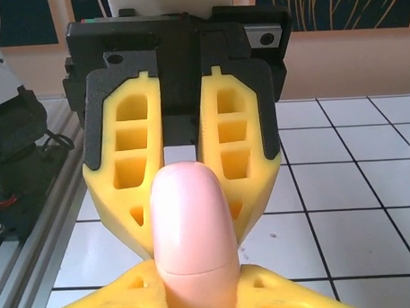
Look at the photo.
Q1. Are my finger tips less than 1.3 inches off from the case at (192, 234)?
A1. yes

